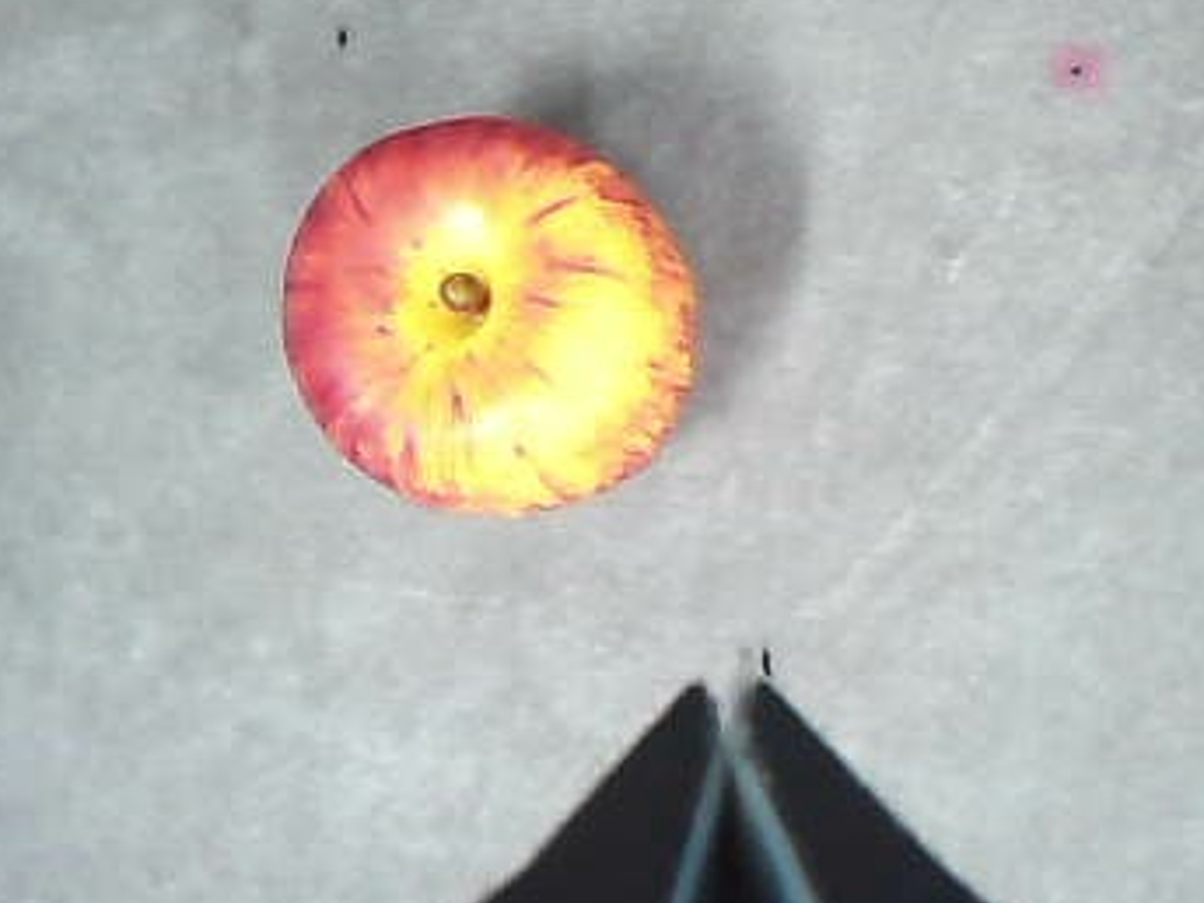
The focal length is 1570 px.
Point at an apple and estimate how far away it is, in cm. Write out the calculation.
Location: (491, 316)
Edge pixels: (285, 316), (698, 316)
Size in pixels = 698 − 285 = 413 px
Real size ≈ 7.5 cm
Distance = focal length × real size ÷ size in pixels = 1570 × 7.5 ÷ 413 = 28.5 cm
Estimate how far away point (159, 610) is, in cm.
36.8
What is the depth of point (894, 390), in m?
0.324
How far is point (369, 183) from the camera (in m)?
0.281
